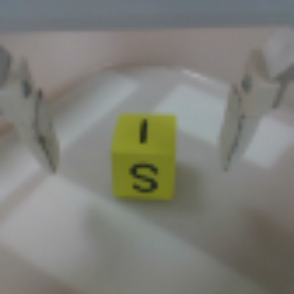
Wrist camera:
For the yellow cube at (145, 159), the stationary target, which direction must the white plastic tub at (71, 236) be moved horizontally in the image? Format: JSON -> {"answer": "right"}
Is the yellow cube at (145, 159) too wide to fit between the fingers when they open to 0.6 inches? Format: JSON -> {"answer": true}
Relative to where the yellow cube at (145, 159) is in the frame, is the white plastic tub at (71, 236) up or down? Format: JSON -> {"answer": "down"}
